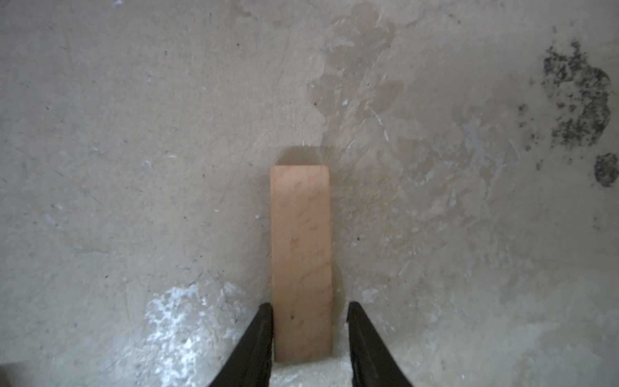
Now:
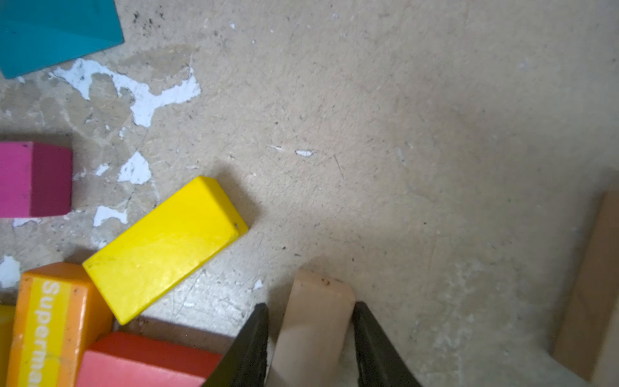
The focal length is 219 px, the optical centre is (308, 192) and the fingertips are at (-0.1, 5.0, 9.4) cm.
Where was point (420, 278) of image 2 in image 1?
[124, 331]
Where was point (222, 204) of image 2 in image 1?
out of view
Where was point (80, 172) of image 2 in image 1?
out of view
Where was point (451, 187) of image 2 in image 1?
[120, 230]
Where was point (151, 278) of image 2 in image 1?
out of view
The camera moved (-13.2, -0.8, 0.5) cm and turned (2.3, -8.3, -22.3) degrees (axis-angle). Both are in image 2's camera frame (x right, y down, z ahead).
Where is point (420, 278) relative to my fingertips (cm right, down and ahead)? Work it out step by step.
Same point in image 1: (124, 331)
Lens distortion: small
With the camera's turn undone = (124, 331) rotated by (-2.3, 8.3, 22.3) degrees = (134, 259)
Parallax in x = 134 − 420 = -286 px
Pixels from centre = 134 − 308 = -174 px
Depth = (focal length × move right − pixels from centre × move ahead) / parallax = (219 × (-13.2) − (-174) × 0.5) / (-286) = (-2890.8 − (-87)) / (-286) = -2803.8 / (-286) = 9.8 cm
Right of the camera ≈ 5.0 cm
Down from the camera ≈ 3.6 cm
From the fingertips = (right, down, depth) − fingertips = (5.0, 3.6, 9.8) − (-0.1, 5.0, 9.4) = (5.1, -1.4, 0.4) cm
Is that point where the fingertips would close? no
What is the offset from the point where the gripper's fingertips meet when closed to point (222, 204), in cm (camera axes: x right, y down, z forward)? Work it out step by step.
Same point in image 1: out of view, so can't triangulate
Depth ≈ 8.8 cm
Right of the camera = (x − centre x) × depth / focal length = (222 − 308) × 8.8 / 219 = -3.5 cm
Down from the camera = (y − centre y) × depth / focal length = (204 − 192) × 8.8 / 219 = 0.5 cm
From the fingertips = (right, down, depth) − fingertips = (-3.5, 0.5, 8.8) − (-0.1, 5.0, 9.4) = (-3.4, -4.5, -0.6) cm
Is that point where the fingertips would close? no
